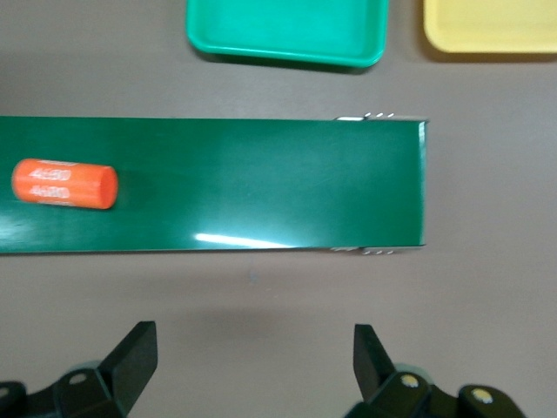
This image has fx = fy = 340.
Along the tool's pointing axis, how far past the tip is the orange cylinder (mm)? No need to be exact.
169 millimetres
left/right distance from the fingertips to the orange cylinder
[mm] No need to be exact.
197 millimetres to the left
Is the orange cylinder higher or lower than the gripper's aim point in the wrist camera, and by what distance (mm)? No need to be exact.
67 millimetres up
